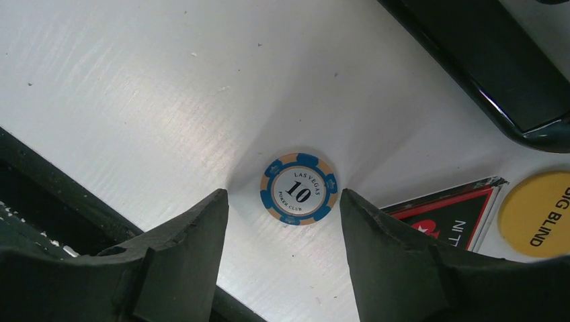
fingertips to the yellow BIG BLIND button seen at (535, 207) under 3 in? No.
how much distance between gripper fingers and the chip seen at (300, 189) About 9 mm.
